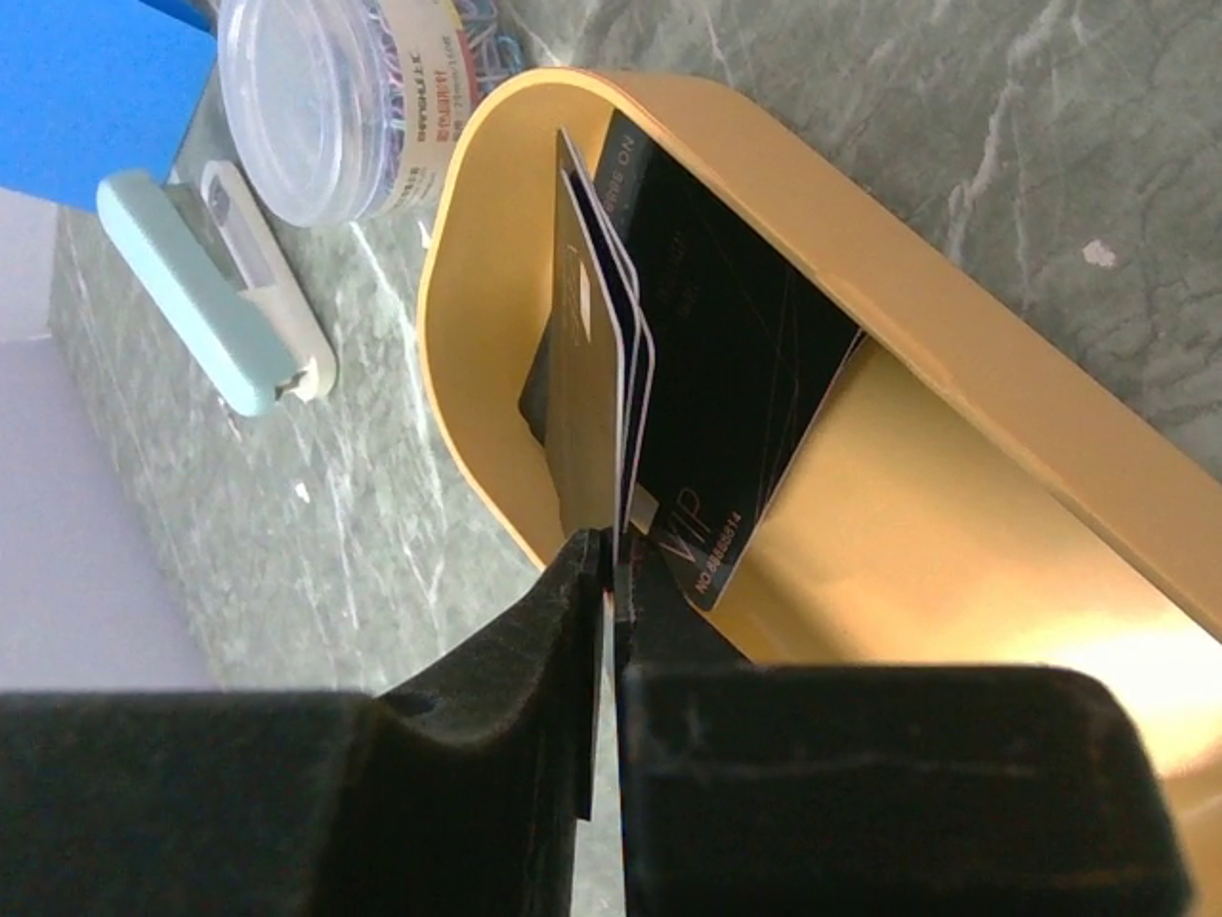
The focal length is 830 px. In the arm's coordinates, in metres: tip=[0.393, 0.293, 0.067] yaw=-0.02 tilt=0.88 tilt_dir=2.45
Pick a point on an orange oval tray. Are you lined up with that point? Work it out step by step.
Orange oval tray: pixel (1047, 575)
Where the gripper would land if it went straight down: (752, 493)
Gap right in the image ≈ 0.056 m
Gap up in the image ≈ -0.004 m
Image right, in the arm's axes = (cos(yaw), sin(yaw)) = (cos(-0.02), sin(-0.02)) = (1.000, -0.020)
Image up, in the arm's axes = (-sin(yaw), cos(yaw)) = (0.020, 1.000)
Move = gap right * image right + gap up * image up = 0.056 * (1.000, -0.020) + (-0.004) * (0.020, 1.000) = (0.056, -0.005) m
Target = tip + move = (0.393, 0.293) + (0.056, -0.005) = (0.449, 0.288) m
Distance to move = sqrt(0.056^2 + (-0.005)^2) = 0.056 m
Lined up (within 0.02 m)? 0.056 >= 0.02, so no
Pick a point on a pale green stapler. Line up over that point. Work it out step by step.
Pale green stapler: pixel (214, 287)
Where the gripper would land if it went straight down: (752, 493)
Gap right in the image ≈ -0.236 m
Gap up in the image ≈ 0.019 m
Image right, in the arm's axes = (cos(yaw), sin(yaw)) = (cos(-0.02), sin(-0.02)) = (1.000, -0.020)
Image up, in the arm's axes = (-sin(yaw), cos(yaw)) = (0.020, 1.000)
Move = gap right * image right + gap up * image up = -0.236 * (1.000, -0.020) + 0.019 * (0.020, 1.000) = (-0.236, 0.024) m
Target = tip + move = (0.393, 0.293) + (-0.236, 0.024) = (0.157, 0.317) m
Distance to move = sqrt((-0.236)^2 + 0.024^2) = 0.237 m
Lined up already (within 0.02 m)? 0.237 >= 0.02, so no
